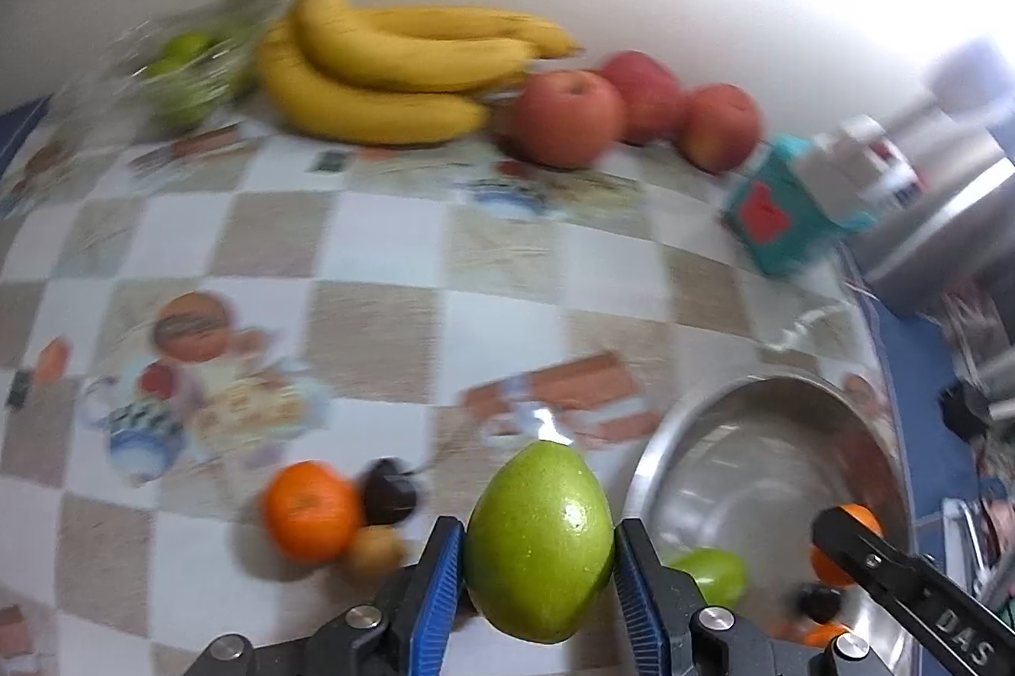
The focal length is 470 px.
> Under the convention that brightness falls off with distance from the lens in a depth image, which object shows up more brightly, the green fruit seen at 540,534 or the orange seen at 311,507?
The green fruit
> Judging sizes from this photo as if everything were the same distance away, would you underestimate or overestimate the size of the orange seen at 311,507 relative to the green fruit seen at 540,534?
Underestimate
> To slide the orange seen at 311,507 away from the centre of the photo, which side of it should I push, right or left?
Right
> Dragging a cursor across the photo from the left edge to the right edge, which would it pass first, the orange seen at 311,507 or the green fruit seen at 540,534?
The orange
